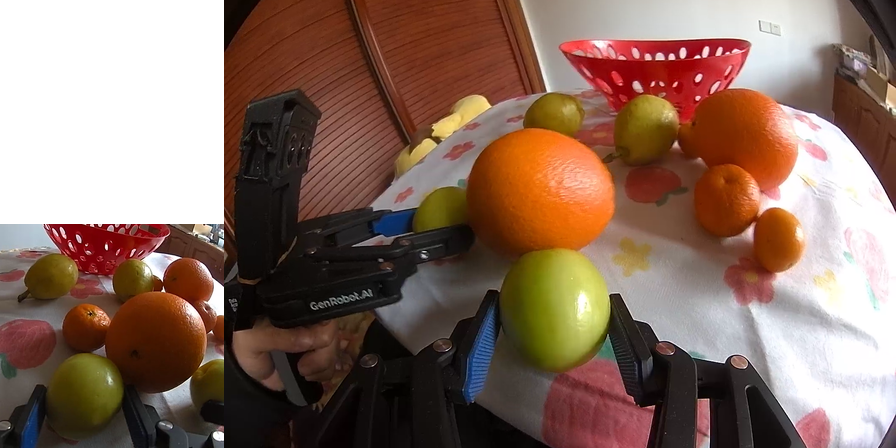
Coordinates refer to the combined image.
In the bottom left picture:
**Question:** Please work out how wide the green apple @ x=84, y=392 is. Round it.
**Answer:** approx. 0.04m

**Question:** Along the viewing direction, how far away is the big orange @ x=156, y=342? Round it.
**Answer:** approx. 0.11m

